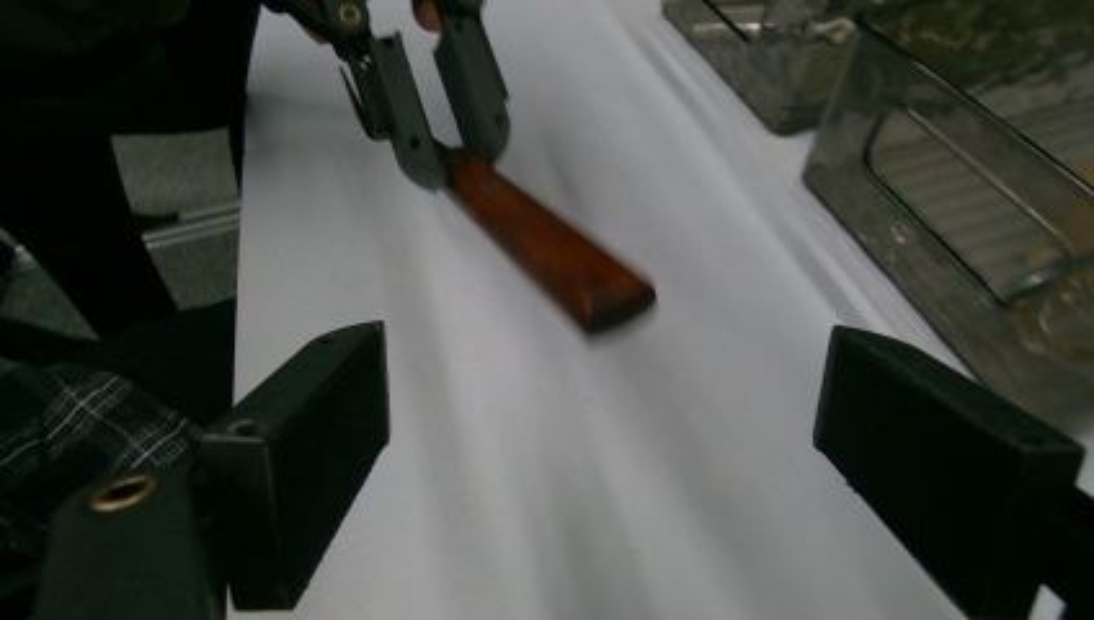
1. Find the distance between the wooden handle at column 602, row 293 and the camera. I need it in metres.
0.121
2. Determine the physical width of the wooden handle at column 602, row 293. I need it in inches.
0.6
